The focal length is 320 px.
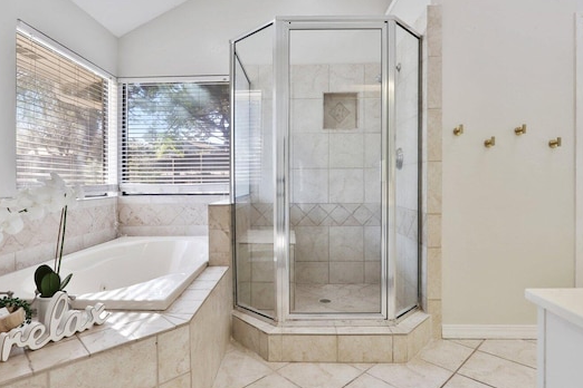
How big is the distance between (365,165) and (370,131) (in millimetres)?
216

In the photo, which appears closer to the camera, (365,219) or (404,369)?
(404,369)

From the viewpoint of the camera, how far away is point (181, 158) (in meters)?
2.78

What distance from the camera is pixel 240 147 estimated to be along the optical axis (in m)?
2.07

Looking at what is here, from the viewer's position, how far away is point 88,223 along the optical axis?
7.79 feet

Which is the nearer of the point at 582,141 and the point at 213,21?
the point at 582,141

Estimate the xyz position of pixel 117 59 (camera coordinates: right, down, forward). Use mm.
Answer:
(-1541, -1195, 2714)

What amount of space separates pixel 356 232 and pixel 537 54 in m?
1.51

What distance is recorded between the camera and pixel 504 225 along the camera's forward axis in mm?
2025

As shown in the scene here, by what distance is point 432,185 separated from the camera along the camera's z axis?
1.99m

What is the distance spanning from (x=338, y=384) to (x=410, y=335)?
0.48 m

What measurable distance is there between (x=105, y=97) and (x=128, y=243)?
4.24ft

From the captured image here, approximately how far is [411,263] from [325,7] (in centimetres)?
223

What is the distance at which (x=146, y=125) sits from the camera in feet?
9.13

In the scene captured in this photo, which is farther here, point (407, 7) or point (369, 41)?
point (407, 7)

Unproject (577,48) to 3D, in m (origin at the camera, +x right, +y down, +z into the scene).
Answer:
(1.68, -0.86, 1.96)

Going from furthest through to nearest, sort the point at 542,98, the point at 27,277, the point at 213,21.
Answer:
the point at 213,21, the point at 542,98, the point at 27,277

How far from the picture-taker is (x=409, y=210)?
202 centimetres

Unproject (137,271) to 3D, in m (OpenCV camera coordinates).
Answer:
(-1.13, 0.57, 2.34)

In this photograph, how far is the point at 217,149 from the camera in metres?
2.79

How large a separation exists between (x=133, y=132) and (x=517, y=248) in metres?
3.00

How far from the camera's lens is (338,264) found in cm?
231

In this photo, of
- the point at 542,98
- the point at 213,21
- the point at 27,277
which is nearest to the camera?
the point at 27,277
